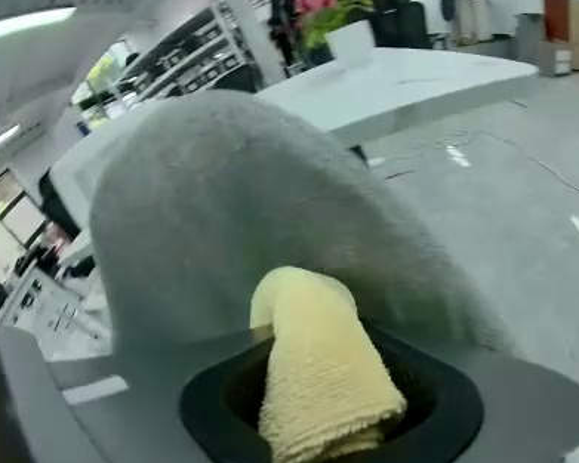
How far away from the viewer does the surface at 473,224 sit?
About 0.75 meters

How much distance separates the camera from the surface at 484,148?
About 0.97 meters

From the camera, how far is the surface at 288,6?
About 1.44 meters

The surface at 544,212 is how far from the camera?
About 0.57 meters

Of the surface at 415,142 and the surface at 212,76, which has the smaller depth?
The surface at 415,142

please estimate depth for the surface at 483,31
About 1.68 meters

